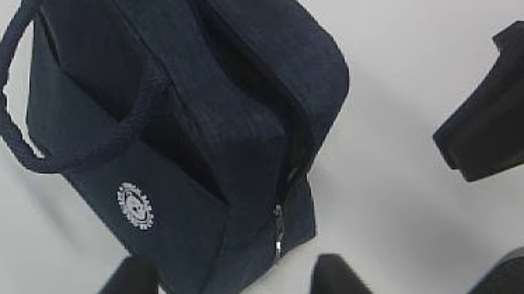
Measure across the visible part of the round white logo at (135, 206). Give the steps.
Actual size: about 3.4 cm
Edges: (123, 182), (147, 229)
Size in the image = sqrt((147 - 123)^2 + (229 - 182)^2) = 53 px
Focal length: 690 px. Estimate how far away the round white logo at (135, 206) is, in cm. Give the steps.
Depth = focal length * actual size / size in the image = 690 * 3.4 / 53 = 44.3 cm
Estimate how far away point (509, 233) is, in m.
0.54
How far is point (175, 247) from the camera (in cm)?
43.0
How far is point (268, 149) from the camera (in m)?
0.37
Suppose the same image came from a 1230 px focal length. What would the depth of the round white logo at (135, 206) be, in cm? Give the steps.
Depth = focal length * actual size / size in the image = 1230 * 3.4 / 53 = 78.9 cm
